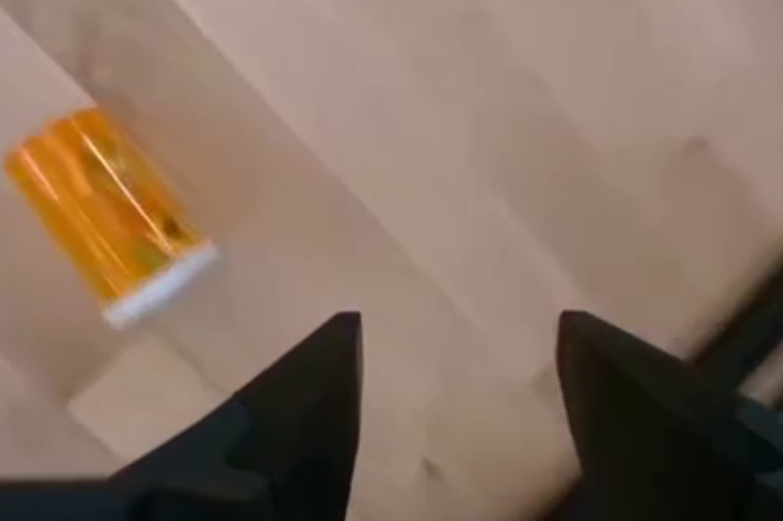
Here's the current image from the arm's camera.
The real width of the orange translucent bottle is roughly 40 millimeters.
The estimated depth of the orange translucent bottle from the camera is 215 millimeters.
Based on the photo, the length of the orange translucent bottle is estimated at 74 millimeters.
